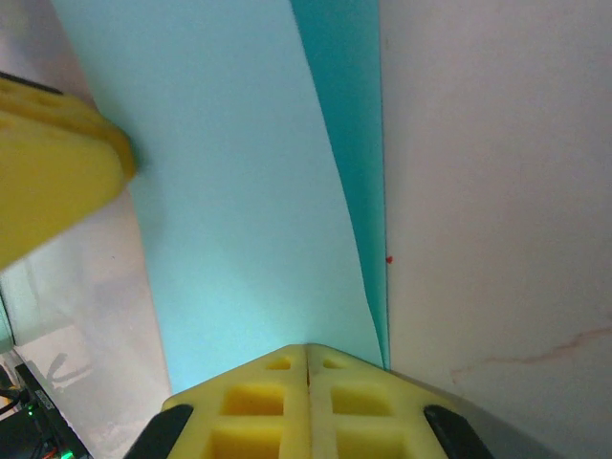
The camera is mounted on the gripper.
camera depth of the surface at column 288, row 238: 8.7 centimeters.
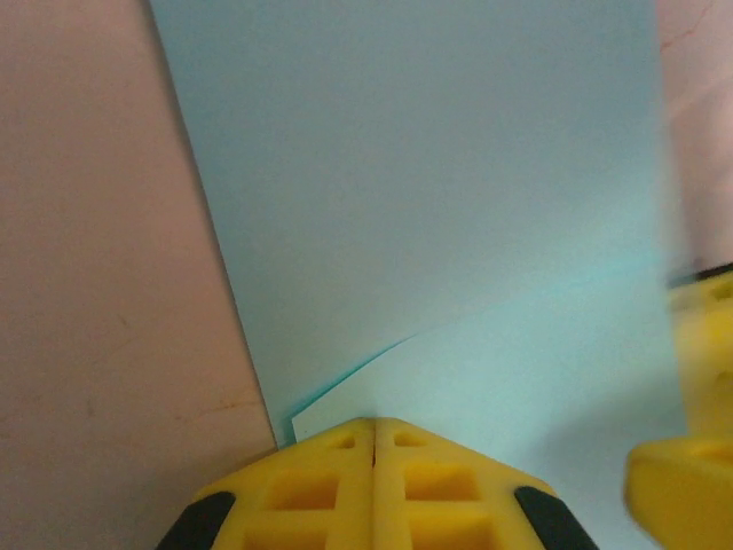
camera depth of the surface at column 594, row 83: 9.9 centimeters.
